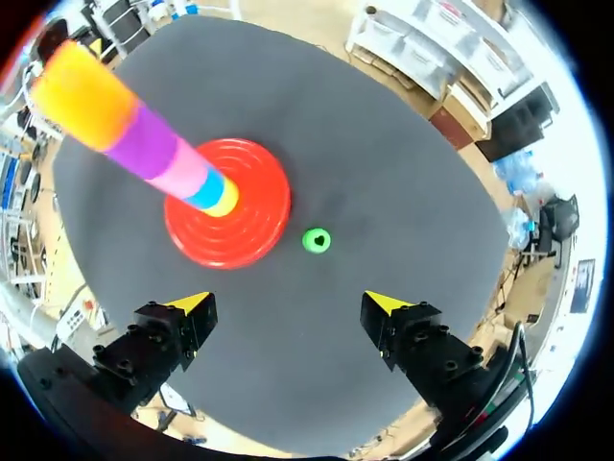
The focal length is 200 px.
In camera coordinates, the surface at (227, 355) has a depth of 24.4 centimeters.
In camera coordinates, the surface at (273, 213) has a depth of 24.3 centimeters.
In camera coordinates, the surface at (247, 182) has a depth of 24.4 centimeters.
In camera coordinates, the surface at (313, 109) has a depth of 27.9 centimeters.
In camera coordinates, the surface at (297, 328) has a depth of 25.0 centimeters.
In camera coordinates, the surface at (283, 293) has a depth of 25.4 centimeters.
As far as I can tell, the surface at (427, 273) is 26.1 centimeters from the camera.
